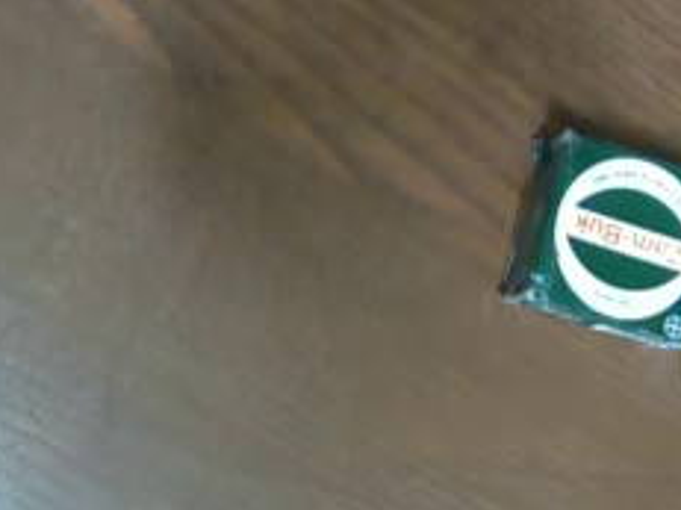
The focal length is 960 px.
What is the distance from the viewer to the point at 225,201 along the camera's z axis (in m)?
0.33

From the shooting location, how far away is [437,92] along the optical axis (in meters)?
0.36

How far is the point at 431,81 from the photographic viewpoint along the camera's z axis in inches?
14.06

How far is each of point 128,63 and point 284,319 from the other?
10.5 cm

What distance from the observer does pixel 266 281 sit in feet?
1.10

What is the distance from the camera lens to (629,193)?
347mm

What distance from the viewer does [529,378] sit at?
0.36m

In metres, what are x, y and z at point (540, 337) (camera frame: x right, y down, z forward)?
(0.072, 0.030, 0.363)

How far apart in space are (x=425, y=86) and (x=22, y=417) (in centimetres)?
18.5

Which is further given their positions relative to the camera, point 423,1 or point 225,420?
point 423,1

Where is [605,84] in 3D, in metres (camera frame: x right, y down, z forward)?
(0.100, -0.065, 0.376)

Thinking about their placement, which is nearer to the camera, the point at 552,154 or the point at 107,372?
the point at 107,372

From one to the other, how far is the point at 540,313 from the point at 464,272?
33mm

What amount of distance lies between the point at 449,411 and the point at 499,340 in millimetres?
32

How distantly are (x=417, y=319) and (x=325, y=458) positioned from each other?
0.06 m

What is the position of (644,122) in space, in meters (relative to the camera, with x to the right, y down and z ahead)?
(0.114, -0.051, 0.379)

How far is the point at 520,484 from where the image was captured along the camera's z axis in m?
0.36

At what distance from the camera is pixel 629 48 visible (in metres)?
0.38

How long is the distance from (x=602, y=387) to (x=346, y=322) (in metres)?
0.10

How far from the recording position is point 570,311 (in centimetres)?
34.2
